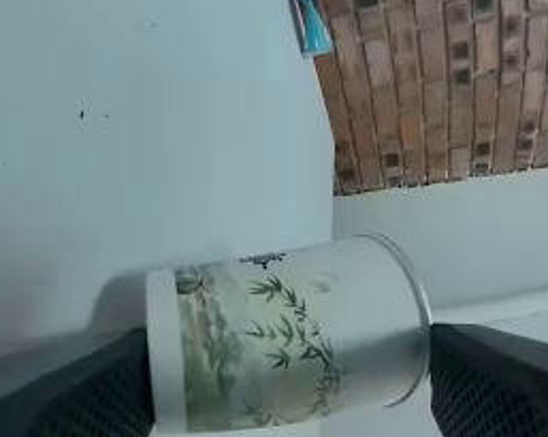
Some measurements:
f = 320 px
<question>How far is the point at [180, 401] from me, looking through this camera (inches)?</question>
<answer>approximately 3.0 in</answer>
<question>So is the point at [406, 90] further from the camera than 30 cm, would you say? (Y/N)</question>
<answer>Y</answer>
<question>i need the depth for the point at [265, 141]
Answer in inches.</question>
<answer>approximately 11.4 in</answer>
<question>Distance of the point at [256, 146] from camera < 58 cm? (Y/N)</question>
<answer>Y</answer>
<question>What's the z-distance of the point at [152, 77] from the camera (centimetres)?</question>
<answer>approximately 14.3 cm</answer>
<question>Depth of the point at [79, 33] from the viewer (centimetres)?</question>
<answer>approximately 10.1 cm</answer>
